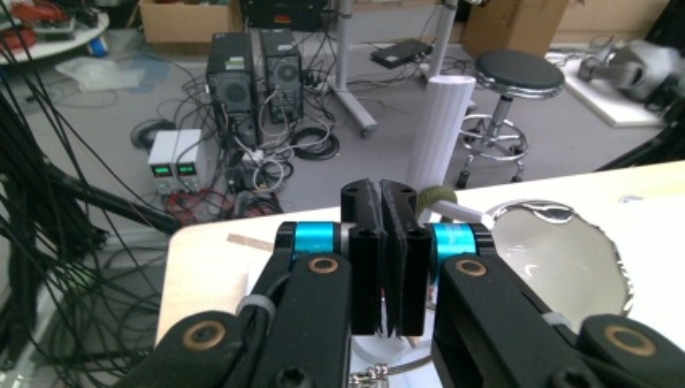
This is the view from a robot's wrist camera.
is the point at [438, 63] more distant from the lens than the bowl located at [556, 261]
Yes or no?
Yes
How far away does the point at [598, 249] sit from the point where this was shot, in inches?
12.2
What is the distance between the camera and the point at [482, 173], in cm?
152.2
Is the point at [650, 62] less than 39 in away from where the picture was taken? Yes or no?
No
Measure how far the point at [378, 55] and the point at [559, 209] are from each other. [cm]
213.5
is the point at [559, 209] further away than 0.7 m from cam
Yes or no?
No
